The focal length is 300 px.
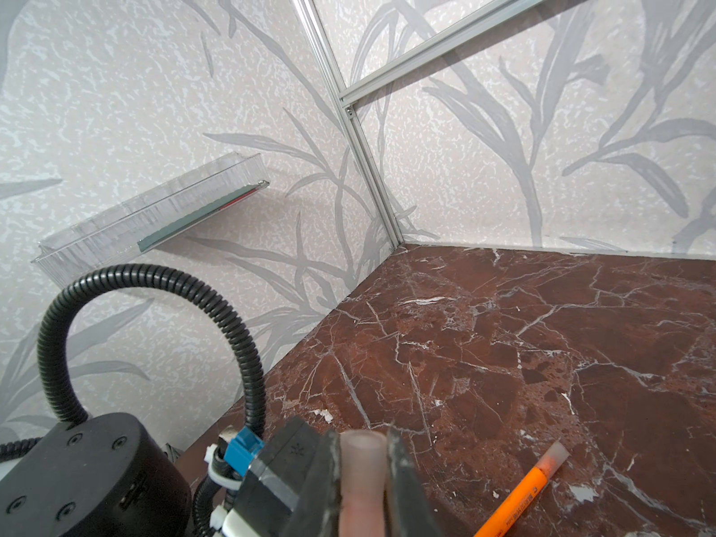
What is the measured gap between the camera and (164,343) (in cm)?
59.9

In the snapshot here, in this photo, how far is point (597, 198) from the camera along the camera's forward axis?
51.3cm

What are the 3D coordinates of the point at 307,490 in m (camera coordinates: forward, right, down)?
(0.067, -0.011, 0.046)

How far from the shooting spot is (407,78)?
2.069 ft

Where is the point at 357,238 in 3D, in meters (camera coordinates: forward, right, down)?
(0.858, -0.003, -0.079)

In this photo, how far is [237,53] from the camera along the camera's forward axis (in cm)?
62.7

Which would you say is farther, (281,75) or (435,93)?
(281,75)

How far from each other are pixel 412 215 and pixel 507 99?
364 mm

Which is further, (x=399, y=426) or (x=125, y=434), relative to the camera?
(x=399, y=426)

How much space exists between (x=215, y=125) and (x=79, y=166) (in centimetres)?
23.5

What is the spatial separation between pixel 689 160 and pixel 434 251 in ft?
1.470

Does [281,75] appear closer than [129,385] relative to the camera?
No

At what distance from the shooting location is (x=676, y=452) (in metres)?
0.279

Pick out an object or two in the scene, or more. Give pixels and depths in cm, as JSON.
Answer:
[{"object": "capped orange pen", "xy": [516, 497], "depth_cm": 29.2}]

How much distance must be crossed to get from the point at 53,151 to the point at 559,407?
2.624 feet

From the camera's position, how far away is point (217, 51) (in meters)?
0.606

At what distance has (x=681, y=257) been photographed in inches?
17.44

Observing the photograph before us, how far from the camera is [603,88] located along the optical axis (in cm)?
43.4
